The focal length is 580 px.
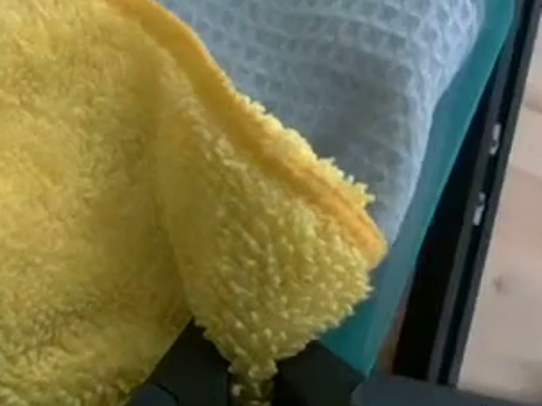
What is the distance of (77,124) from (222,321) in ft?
0.171

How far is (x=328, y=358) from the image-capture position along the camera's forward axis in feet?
0.272

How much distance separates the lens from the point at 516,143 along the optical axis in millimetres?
311

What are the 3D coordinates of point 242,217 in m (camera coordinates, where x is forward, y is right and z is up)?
(0.093, -0.005, -0.002)

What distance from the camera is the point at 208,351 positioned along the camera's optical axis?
8.4 cm

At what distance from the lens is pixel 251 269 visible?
0.298 feet

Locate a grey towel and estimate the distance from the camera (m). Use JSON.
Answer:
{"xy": [322, 34], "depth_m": 0.199}

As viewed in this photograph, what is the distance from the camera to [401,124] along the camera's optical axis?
0.618 feet

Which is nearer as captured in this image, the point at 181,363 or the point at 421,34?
the point at 181,363

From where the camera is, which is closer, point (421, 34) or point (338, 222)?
point (338, 222)

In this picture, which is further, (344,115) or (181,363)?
(344,115)

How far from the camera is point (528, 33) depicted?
31.0cm

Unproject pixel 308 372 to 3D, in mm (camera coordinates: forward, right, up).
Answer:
(77, 5, -23)

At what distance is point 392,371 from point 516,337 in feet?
0.261

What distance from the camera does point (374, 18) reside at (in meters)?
0.196

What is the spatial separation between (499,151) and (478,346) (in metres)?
0.096

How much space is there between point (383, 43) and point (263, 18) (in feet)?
0.135

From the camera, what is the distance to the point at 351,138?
0.632 ft
